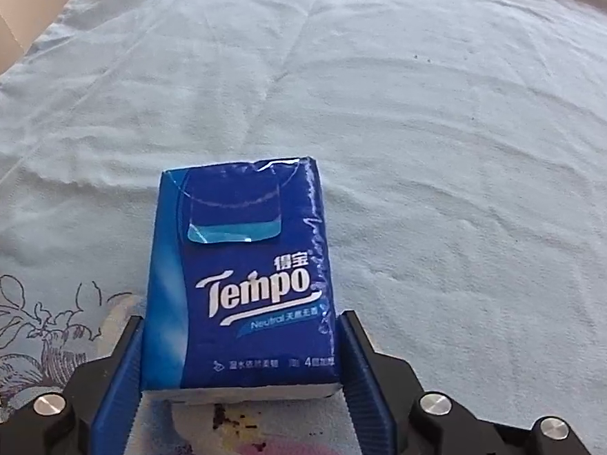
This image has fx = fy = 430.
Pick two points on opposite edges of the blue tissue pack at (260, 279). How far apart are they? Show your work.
Physical size: about 5.1 cm
Edges: (147, 288), (330, 275)
Apparent size = sqrt((330 - 147)^2 + (288 - 275)^2) = 183 px
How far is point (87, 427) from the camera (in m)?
0.072
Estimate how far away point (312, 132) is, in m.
0.175
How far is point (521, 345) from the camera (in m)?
0.113
